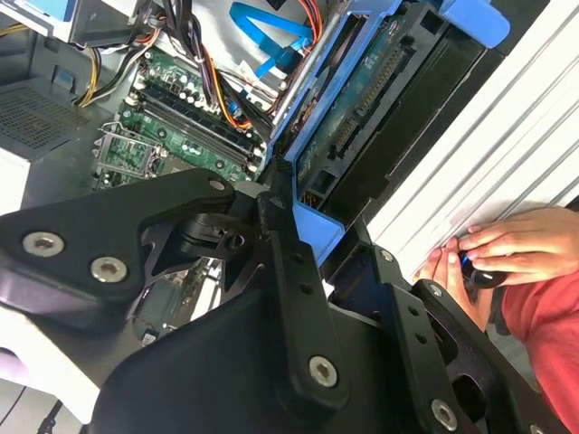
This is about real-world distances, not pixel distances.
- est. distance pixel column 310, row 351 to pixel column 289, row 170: 9.3 cm
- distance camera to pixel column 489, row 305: 49.7 cm
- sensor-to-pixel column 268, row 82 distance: 34.6 cm
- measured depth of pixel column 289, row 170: 14.9 cm
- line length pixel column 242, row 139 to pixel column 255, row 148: 2.1 cm
